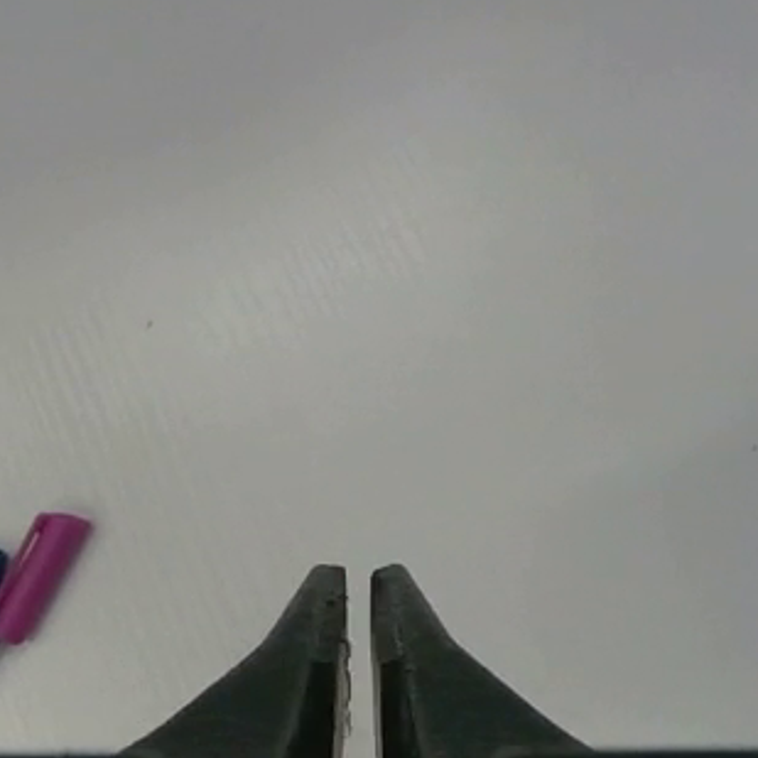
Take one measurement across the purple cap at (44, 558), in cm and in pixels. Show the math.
Actual size ≈ 4.0 cm
Endpoints: (0, 638), (68, 516)
Apparent size = √((68 - 0)² + (638 - 516)²) = 140 px
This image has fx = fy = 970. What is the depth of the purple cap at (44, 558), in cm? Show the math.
Distance = focal length · actual size / apparent size = 970 · 4.0 / 140 = 27.7 cm
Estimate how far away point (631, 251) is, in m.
0.30
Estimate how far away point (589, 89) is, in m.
0.31
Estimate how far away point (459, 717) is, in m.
0.09
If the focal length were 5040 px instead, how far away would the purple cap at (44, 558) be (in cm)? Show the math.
Distance = focal length · actual size / apparent size = 5040 · 4.0 / 140 = 144.0 cm
